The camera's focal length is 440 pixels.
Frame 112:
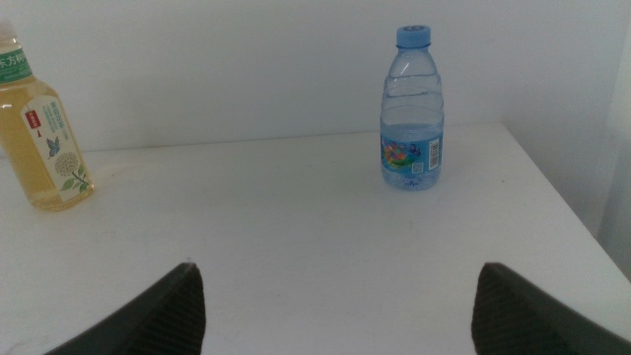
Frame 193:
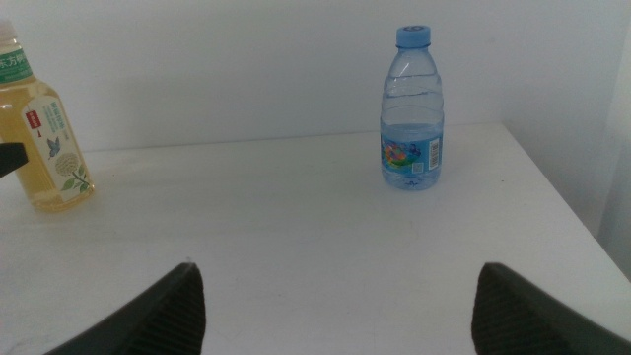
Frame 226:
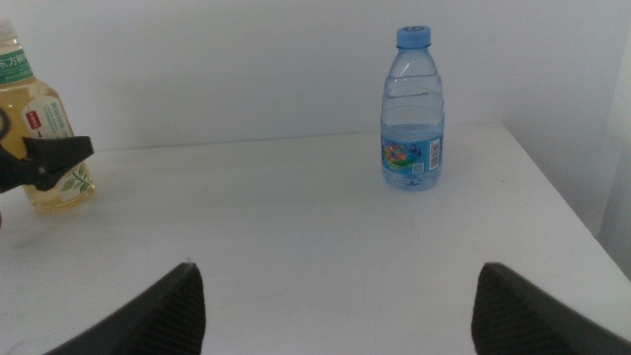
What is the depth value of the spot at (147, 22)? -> About 57.3cm
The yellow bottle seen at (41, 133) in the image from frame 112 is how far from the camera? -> About 47.5cm
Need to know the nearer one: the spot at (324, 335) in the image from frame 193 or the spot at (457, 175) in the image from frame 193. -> The spot at (324, 335) in the image from frame 193
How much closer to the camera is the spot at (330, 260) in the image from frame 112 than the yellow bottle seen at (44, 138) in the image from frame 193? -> 8.6cm
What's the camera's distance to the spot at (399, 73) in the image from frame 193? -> About 44.4cm
